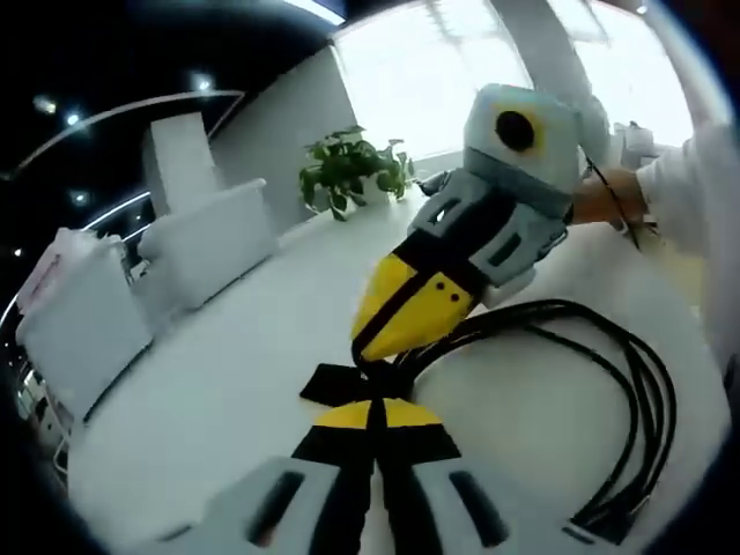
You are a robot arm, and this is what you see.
In this image, the depth of the spot at (x=502, y=193) is roughly 131 millimeters.
Straight-line distance, the spot at (x=503, y=161) to the spot at (x=288, y=84): 3255 millimeters.
Depth-wise, the spot at (x=288, y=84) exceeds the spot at (x=448, y=393) by 1954 millimeters.
Relative to the spot at (x=503, y=161), the spot at (x=333, y=153) is further back by 648 millimeters.
